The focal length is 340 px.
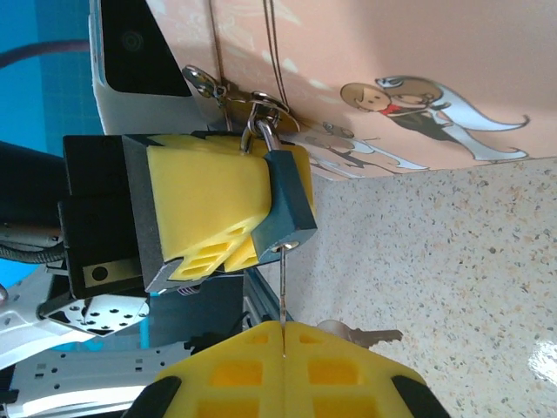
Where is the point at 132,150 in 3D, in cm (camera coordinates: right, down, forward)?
(-4.9, -2.1, 11.3)

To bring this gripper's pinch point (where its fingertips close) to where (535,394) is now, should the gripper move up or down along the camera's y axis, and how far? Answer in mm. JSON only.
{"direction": "down", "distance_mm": 52}

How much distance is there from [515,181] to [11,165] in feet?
0.864

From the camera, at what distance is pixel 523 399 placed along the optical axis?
166 mm

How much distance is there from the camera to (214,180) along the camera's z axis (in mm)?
92

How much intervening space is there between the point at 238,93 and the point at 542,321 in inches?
6.69

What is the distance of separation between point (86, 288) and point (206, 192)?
8.5cm

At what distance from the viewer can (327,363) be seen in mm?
72

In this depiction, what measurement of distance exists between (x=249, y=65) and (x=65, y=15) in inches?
30.19

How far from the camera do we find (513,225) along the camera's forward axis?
0.170 m

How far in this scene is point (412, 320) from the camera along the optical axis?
0.243m

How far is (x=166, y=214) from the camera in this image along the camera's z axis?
96 mm

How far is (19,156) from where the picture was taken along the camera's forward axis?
18.8 centimetres

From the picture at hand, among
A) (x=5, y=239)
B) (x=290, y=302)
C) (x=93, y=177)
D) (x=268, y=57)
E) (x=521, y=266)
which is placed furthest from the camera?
(x=290, y=302)

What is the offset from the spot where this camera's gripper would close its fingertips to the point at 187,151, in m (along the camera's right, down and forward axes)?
(-0.027, -0.051, 0.001)

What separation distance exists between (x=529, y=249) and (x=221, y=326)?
2.520 ft

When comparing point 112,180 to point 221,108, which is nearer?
point 221,108

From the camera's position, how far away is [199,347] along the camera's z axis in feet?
1.599

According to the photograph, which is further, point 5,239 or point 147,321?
point 147,321

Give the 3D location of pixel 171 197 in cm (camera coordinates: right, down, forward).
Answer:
(-3.1, -0.4, 9.6)

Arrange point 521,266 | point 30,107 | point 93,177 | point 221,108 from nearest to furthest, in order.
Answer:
point 221,108 → point 93,177 → point 521,266 → point 30,107

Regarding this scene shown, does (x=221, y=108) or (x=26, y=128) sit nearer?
(x=221, y=108)

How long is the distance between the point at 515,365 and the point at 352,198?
0.186 m

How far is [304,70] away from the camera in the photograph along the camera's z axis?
65mm

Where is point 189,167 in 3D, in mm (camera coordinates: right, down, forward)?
(-25, -12, 94)

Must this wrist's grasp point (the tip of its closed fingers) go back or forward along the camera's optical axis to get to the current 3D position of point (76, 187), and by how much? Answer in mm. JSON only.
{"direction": "forward", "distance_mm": 39}

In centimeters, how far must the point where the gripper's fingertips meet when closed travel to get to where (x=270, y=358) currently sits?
2.3
